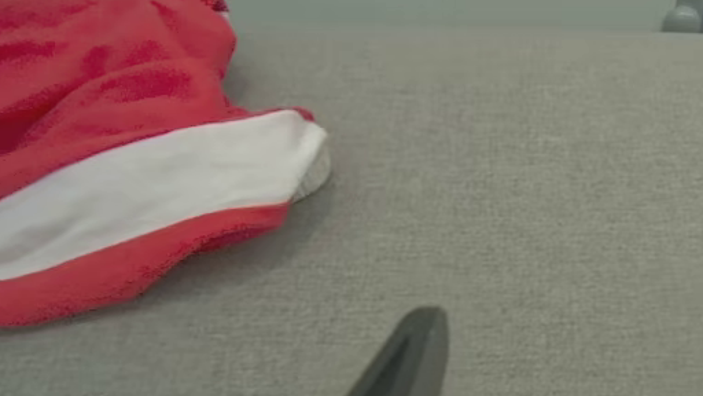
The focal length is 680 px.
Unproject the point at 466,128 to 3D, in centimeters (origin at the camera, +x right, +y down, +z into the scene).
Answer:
(5.1, -3.2, 30.6)

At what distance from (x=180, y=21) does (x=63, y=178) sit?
0.097m

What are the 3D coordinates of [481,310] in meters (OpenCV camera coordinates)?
(0.043, 0.037, 0.226)

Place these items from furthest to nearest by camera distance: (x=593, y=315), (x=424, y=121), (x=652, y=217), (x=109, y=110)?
(x=424, y=121)
(x=109, y=110)
(x=652, y=217)
(x=593, y=315)

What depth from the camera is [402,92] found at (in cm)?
33.9

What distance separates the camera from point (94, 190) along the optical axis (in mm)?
253

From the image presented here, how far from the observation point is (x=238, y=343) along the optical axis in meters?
0.234

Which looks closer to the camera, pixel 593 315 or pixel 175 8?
pixel 593 315

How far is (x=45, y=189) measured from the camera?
0.855 ft

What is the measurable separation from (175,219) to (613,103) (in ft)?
0.645

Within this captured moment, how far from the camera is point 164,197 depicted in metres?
0.246

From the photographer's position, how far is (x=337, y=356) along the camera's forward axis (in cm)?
22.2

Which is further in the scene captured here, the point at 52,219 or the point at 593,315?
the point at 52,219

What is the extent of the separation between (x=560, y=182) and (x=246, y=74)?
0.175 meters

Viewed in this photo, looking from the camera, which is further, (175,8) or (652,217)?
(175,8)

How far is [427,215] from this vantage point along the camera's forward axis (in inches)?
10.44

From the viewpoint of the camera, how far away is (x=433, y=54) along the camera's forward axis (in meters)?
0.367

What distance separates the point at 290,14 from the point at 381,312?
555 mm

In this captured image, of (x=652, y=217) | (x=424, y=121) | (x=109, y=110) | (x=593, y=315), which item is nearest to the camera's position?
(x=593, y=315)

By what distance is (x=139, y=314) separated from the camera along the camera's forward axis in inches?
9.90

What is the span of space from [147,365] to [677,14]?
619mm

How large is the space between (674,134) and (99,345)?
0.783 ft

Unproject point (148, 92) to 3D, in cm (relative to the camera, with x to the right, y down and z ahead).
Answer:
(-7.1, -3.7, 28.5)
